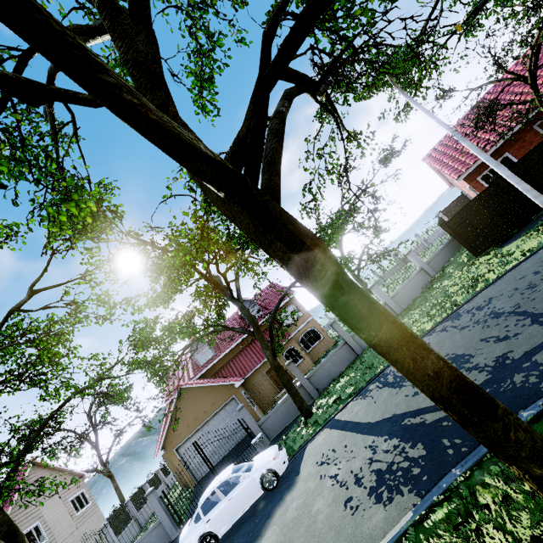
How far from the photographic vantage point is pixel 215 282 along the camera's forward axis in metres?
15.7

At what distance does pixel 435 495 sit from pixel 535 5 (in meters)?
38.2

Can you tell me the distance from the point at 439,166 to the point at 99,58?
79.2 feet

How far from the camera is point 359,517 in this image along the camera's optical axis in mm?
5559

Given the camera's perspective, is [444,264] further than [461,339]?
Yes

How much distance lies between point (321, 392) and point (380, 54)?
1548cm

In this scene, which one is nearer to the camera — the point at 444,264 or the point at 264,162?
the point at 264,162

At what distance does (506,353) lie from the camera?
6.36 meters

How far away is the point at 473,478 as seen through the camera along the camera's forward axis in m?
4.46

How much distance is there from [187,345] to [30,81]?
49.9 feet

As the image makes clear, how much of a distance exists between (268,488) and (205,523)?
2.38 metres

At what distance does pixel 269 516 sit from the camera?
8.37 meters

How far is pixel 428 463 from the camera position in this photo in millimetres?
5383

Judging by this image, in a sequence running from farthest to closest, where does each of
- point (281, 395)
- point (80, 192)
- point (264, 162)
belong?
point (281, 395), point (80, 192), point (264, 162)

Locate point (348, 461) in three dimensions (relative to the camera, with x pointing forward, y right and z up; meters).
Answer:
(7.57, 2.14, -5.31)

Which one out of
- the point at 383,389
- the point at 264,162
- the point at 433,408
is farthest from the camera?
the point at 383,389

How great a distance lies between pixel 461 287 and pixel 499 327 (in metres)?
5.60

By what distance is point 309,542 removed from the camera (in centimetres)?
604

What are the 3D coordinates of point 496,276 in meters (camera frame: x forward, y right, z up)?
(10.63, 8.82, -0.18)

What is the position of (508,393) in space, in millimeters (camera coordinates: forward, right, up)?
(5336, 4661, -2393)

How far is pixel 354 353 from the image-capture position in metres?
16.4

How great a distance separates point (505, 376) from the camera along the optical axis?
579 centimetres

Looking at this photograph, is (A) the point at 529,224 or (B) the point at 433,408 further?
(A) the point at 529,224
